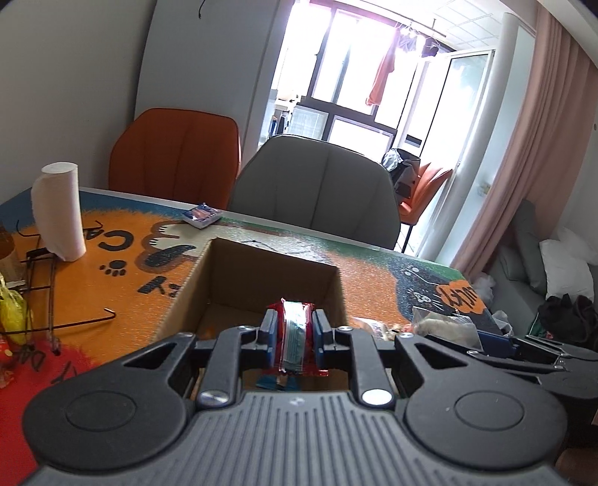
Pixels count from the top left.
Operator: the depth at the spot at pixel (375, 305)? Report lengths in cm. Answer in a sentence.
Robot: The spot at pixel (375, 305) sits 45.5 centimeters from the camera.
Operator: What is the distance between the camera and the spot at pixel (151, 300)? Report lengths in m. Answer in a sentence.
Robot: The spot at pixel (151, 300) is at a depth of 0.333 meters.
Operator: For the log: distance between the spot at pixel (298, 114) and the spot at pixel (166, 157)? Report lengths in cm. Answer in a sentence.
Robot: The direct distance between the spot at pixel (298, 114) and the spot at pixel (166, 157) works out to 254.3 centimeters.
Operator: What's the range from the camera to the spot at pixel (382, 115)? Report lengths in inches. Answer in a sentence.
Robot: From the lens, the spot at pixel (382, 115) is about 116.3 inches away.
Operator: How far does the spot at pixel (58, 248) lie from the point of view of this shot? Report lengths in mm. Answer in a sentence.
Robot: The spot at pixel (58, 248) has a depth from the camera of 304 millimeters.
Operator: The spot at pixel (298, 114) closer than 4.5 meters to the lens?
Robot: yes
